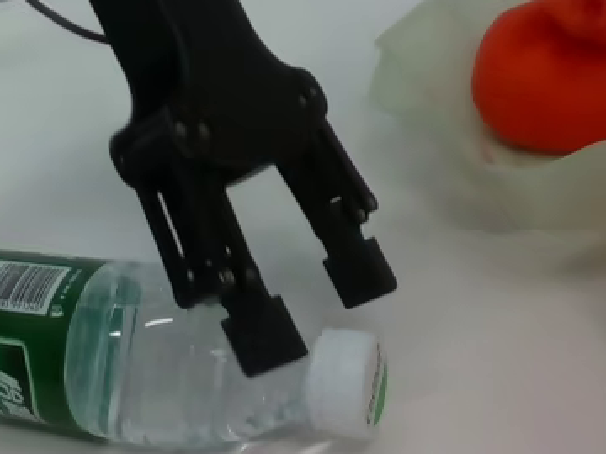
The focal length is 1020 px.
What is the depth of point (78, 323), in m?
0.340
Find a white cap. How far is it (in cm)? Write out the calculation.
Position in the image: (350, 380)
Edges: (336, 434), (357, 330)
Span in pixels = √((357 - 336)² + (434 - 330)²) = 106 px
Actual span ≈ 3.3 cm
Depth = focal length × actual span / span in pixels = 1020 × 3.3 / 106 = 31.8 cm
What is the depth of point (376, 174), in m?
0.504
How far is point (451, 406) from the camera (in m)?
0.348
